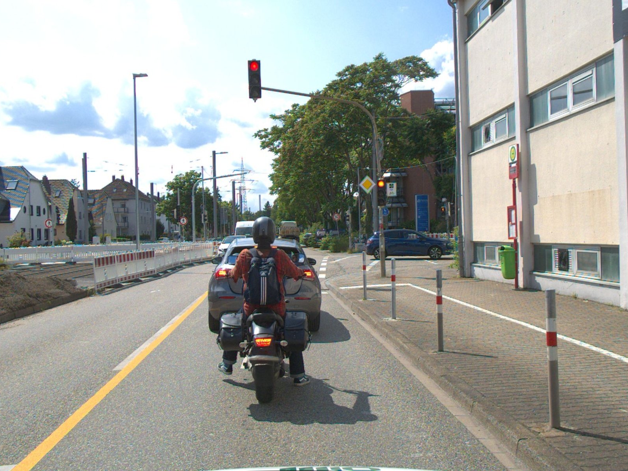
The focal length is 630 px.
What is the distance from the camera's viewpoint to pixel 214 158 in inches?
2232

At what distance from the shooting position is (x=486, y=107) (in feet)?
57.1

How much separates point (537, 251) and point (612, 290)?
334cm

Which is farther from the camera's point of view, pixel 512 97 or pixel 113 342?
pixel 512 97

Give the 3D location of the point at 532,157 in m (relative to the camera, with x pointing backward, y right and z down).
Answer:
(-14.57, 4.96, -1.70)

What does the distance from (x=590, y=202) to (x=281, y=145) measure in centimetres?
5647

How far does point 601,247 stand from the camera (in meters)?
11.7

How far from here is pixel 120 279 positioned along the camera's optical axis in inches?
822

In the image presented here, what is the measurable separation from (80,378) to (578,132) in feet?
32.9

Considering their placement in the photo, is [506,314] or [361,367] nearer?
[361,367]

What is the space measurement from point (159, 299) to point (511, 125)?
9.86 meters

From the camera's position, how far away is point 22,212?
74.2 m

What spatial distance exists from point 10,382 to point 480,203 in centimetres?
1412

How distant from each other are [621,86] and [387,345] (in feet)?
19.0

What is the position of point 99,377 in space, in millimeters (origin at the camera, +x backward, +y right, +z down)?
(-6844, -2336, 1476)

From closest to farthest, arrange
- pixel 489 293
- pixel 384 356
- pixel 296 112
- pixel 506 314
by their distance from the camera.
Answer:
pixel 384 356
pixel 506 314
pixel 489 293
pixel 296 112

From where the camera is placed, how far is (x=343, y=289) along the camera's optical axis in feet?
55.2

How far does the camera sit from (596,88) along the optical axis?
464 inches

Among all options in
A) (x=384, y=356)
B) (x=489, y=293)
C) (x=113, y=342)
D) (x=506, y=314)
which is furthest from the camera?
(x=489, y=293)

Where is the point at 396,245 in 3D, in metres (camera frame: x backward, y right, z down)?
(-31.19, 4.05, 0.46)

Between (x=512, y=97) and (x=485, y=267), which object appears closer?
(x=512, y=97)

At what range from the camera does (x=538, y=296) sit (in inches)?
518

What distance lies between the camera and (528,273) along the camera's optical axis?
581 inches
